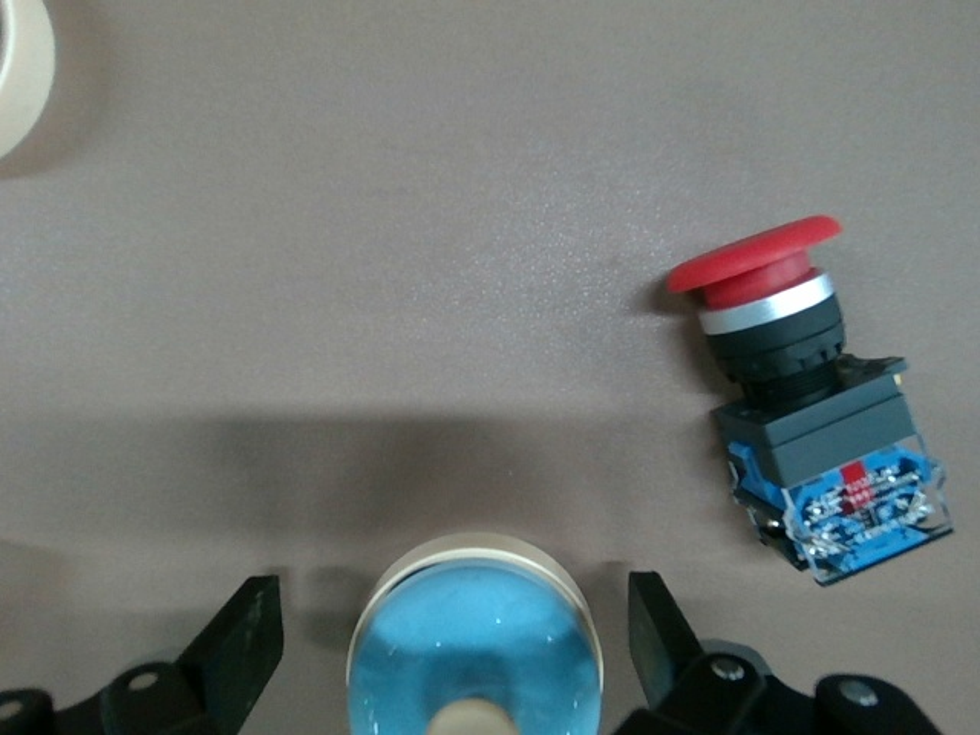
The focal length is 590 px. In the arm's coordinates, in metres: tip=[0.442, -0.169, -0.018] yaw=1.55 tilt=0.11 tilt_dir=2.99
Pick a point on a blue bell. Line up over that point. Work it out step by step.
Blue bell: at (475, 659)
Going straight down, the gripper lands at: (454, 585)
Error right in the picture ≈ 0.006 m
Error up in the picture ≈ -0.003 m
Picture right, in the arm's axes = (cos(yaw), sin(yaw)) = (cos(1.55), sin(1.55)) = (0.021, 1.000)
Picture up, in the arm's axes = (-sin(yaw), cos(yaw)) = (-1.000, 0.021)
Move = error right × picture right + error up × picture up = 0.006 × (0.021, 1.000) + (-0.003) × (-1.000, 0.021) = (0.003, 0.006) m
Goal = tip + move = (0.442, -0.169) + (0.003, 0.006) = (0.445, -0.163) m
Distance to move = √(0.003² + 0.006²) = 0.007 m
Lined up before moving (within 0.02 m)? 0.007 < 0.02, so yes
